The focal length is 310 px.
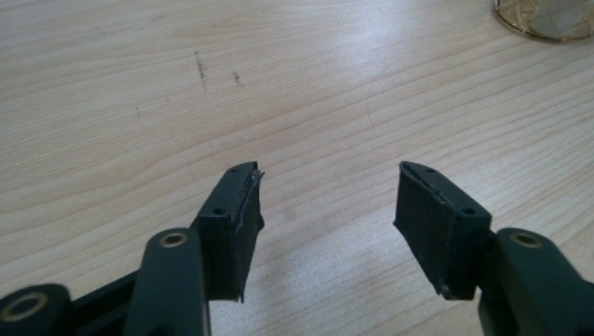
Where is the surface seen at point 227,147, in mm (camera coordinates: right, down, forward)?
(-38, -11, 166)

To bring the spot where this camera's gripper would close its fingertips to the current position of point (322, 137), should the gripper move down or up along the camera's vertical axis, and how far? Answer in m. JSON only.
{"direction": "up", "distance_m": 0.024}

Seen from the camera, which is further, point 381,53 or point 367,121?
point 381,53

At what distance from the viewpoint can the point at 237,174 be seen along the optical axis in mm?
93

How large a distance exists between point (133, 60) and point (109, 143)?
0.234ft

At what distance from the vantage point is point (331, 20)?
223 millimetres

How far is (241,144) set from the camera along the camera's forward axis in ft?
0.545

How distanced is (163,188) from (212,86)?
0.243 feet

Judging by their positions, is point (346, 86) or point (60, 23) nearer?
point (346, 86)

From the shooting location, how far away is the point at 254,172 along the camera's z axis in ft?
0.320

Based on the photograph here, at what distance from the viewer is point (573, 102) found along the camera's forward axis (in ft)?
0.562

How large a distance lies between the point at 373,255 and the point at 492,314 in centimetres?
6.6

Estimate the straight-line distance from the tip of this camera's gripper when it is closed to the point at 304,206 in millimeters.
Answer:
34

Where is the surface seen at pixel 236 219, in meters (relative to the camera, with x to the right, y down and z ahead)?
(-0.015, 0.013, 0.076)

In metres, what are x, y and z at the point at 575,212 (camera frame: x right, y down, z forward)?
(0.127, 0.020, 0.138)

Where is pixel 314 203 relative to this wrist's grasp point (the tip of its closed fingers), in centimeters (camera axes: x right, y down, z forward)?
(-0.1, 0.9, 3.2)

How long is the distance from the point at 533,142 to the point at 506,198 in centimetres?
4.1

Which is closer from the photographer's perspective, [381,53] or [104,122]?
[104,122]

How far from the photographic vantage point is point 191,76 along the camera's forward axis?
198 mm

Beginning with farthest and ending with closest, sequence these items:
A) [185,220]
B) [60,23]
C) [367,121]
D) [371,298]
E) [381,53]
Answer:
[60,23]
[381,53]
[367,121]
[185,220]
[371,298]

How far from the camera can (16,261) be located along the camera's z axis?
0.138 metres

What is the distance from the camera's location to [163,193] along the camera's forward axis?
0.152 m

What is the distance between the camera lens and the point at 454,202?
7.4cm

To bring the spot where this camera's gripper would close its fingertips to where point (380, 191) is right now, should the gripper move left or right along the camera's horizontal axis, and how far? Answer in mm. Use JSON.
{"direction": "right", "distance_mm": 31}

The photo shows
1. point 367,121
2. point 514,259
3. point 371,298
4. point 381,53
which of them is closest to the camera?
point 514,259

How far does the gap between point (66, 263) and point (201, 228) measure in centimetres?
10.7
